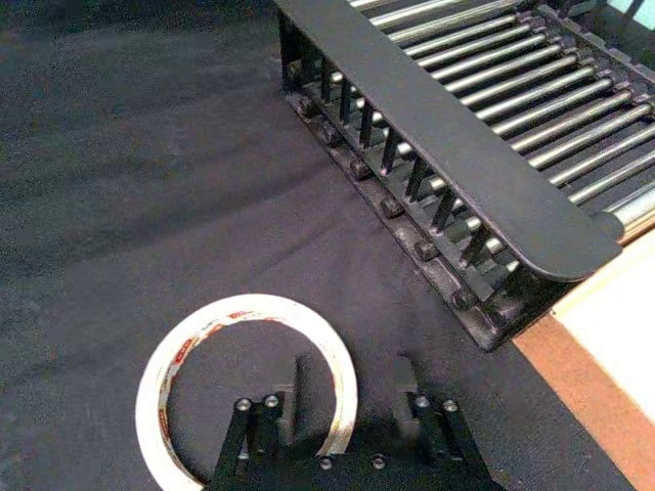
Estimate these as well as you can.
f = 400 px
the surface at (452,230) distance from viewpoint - 8.2 inches
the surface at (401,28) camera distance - 11.5 inches
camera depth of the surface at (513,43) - 12.1 inches
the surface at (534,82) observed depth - 11.7 inches
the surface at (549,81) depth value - 11.9 inches
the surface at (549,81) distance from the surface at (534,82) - 0.6 inches
